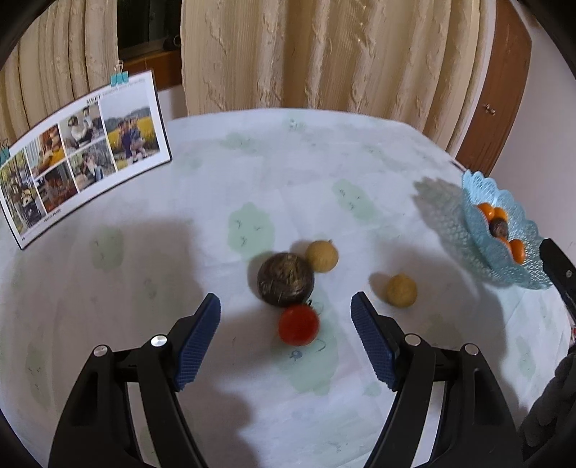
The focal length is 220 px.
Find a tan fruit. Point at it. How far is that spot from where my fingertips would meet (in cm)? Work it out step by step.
Where the fingertips would meet: pixel (284, 295), depth ≈ 13.1 cm
Tan fruit: pixel (320, 252), depth ≈ 16.4 cm
Ahead = object depth - fingertip depth = 16.4 - 13.1 = 3.3 cm
Right of the fingertips ≈ 2.7 cm
Down from the fingertips ≈ -2.3 cm
Straight-line distance = sqrt(ahead^2 + right^2 + down^2) = sqrt(3.3^2 + 2.7^2 + (-2.3)^2) = 4.8 cm
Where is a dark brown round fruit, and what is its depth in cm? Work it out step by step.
Location: (284, 278)
Edge pixels: (257, 279), (314, 279)
Size in the image = 314 - 257 = 57 px
Actual size ≈ 3.9 cm
Distance from the camera = focal length * actual size / size in the image = 220 * 3.9 / 57 = 15.1 cm
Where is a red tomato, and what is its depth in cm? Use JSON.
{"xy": [298, 325], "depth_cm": 12.7}
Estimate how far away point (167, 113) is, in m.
0.53
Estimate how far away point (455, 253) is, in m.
0.20
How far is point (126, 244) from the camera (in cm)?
17.5
